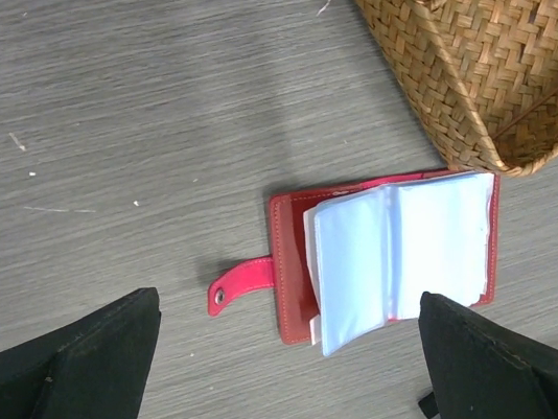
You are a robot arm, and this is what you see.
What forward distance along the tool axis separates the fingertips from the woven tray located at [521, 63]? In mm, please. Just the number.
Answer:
184
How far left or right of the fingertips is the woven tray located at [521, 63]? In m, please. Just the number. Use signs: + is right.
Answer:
0.146
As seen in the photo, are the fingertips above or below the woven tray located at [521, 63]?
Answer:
below
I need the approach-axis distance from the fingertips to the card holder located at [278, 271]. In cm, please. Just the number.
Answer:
8.9
